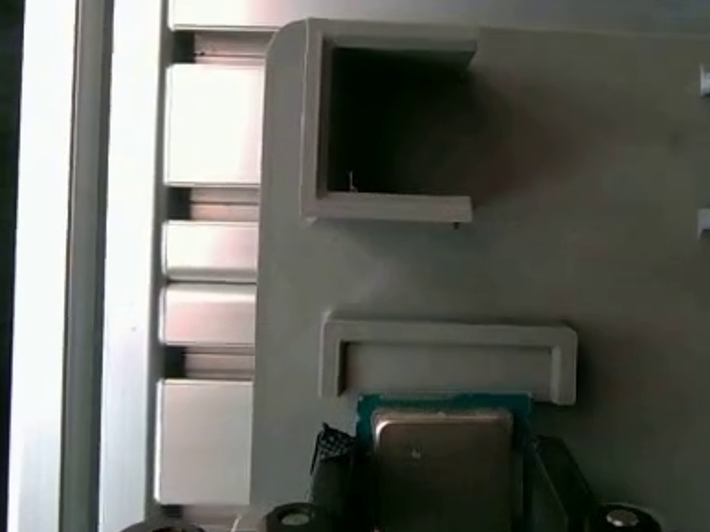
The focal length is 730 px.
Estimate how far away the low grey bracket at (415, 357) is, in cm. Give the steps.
Actual size ~ 5.8 cm
Endpoints: (320, 356), (575, 360)
Size in the image = sqrt((575 - 320)**2 + (360 - 356)**2) = 255 px
Distance = focal length * actual size / size in the image = 730 * 5.8 / 255 = 16.6 cm
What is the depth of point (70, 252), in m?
0.182
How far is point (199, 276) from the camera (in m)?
0.183
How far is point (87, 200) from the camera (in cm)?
18.4
